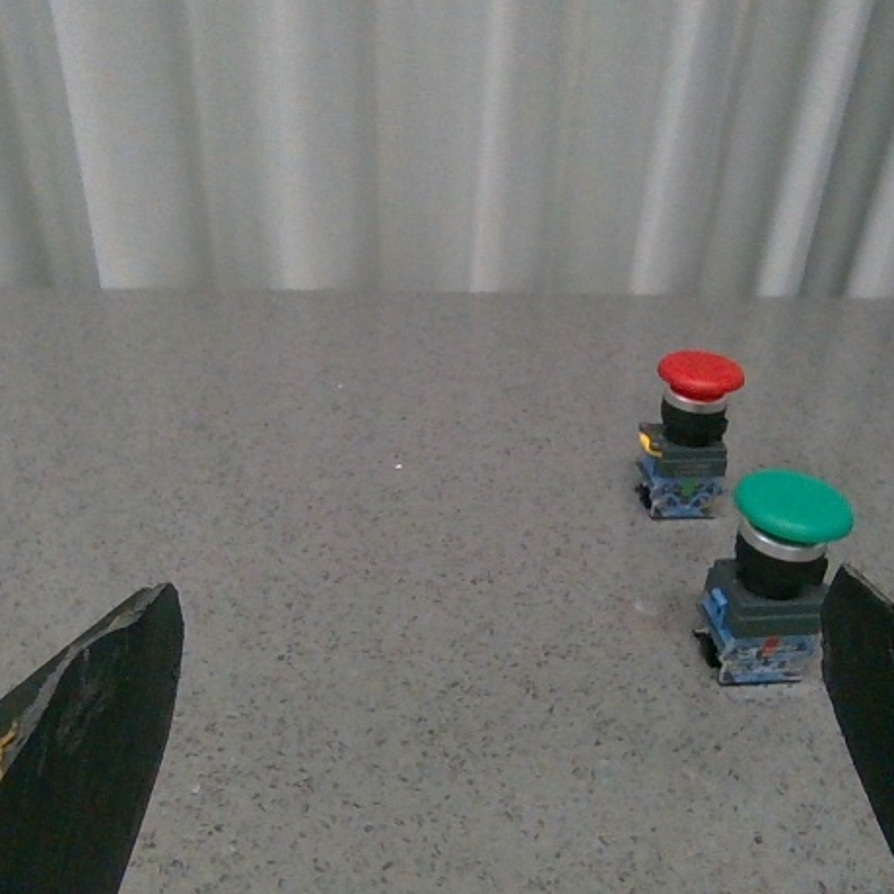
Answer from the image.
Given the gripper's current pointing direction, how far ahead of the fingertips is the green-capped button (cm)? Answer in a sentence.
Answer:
Counting only the direction the gripper points, the green-capped button is ahead of the jaw tips by 13.4 cm.
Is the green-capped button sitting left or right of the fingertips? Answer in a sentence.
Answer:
In the photo, the green-capped button is found to the right of the gripper.
